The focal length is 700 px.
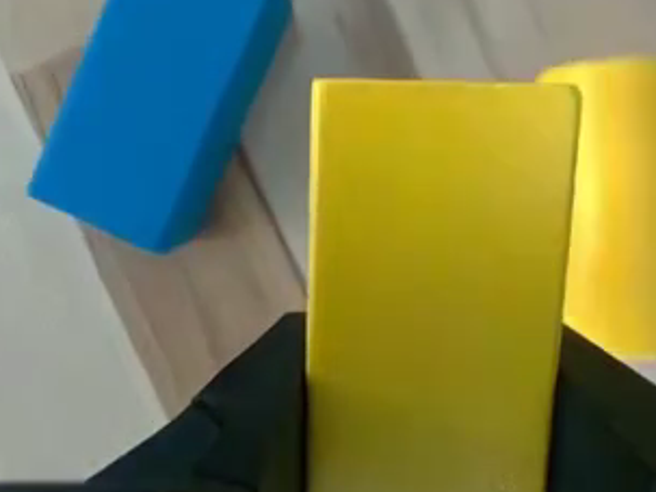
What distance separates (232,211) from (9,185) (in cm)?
5.2

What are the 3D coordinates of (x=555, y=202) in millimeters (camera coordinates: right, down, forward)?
(25, -5, 76)

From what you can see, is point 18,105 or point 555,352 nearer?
point 555,352

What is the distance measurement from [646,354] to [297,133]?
8.8 centimetres

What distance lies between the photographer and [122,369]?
0.167 meters

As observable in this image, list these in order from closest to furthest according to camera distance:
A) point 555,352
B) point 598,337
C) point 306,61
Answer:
point 555,352 → point 598,337 → point 306,61

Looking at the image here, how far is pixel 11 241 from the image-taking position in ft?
0.542

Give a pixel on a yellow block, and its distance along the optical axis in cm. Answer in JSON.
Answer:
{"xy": [434, 319], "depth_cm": 8.0}

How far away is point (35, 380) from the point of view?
0.549ft

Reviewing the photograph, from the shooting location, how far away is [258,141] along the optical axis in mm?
163

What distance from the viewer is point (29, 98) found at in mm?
163

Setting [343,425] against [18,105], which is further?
[18,105]

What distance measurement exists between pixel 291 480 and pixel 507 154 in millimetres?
43

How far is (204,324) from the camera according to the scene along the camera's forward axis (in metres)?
0.166

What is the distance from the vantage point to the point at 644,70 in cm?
13.2

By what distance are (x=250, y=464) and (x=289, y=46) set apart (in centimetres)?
11.8

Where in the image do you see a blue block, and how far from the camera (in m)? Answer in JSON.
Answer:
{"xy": [163, 79], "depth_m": 0.133}

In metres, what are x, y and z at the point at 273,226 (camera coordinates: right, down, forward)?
(-0.012, -0.005, 0.164)

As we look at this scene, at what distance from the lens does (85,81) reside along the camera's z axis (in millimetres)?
134
